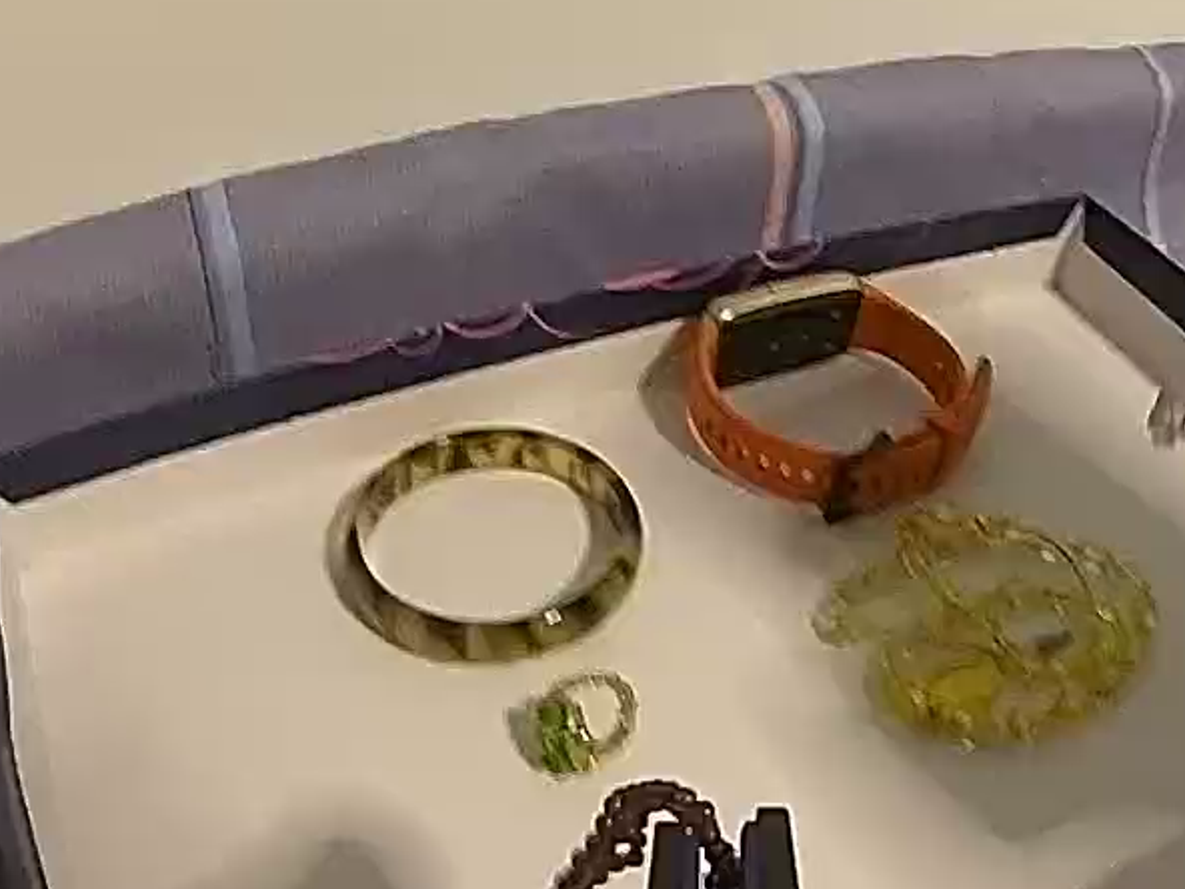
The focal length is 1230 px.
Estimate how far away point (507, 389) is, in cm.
27.8
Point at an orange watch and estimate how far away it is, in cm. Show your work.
Pixel: (741, 339)
Opposite edges: (693, 327), (960, 460)
Size in pixels = √((960 − 693)² + (460 − 327)²) = 298 px
Real size ≈ 6.9 cm
Distance from the camera = focal length × real size / size in pixels = 1230 × 6.9 / 298 = 28.5 cm
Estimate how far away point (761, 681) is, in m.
0.240
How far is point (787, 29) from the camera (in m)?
0.355
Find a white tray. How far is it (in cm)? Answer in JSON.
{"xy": [297, 835], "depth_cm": 20.6}
